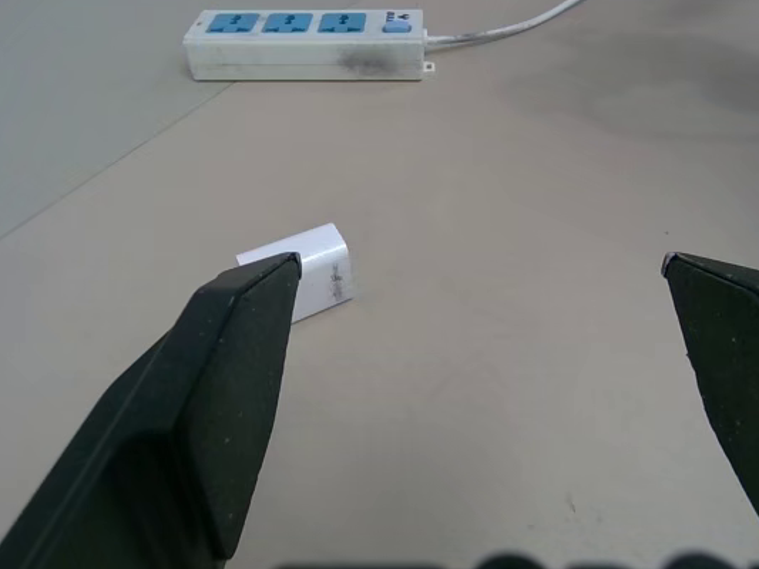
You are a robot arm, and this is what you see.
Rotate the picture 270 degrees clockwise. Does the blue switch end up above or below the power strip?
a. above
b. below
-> a
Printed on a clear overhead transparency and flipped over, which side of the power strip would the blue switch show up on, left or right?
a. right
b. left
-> b
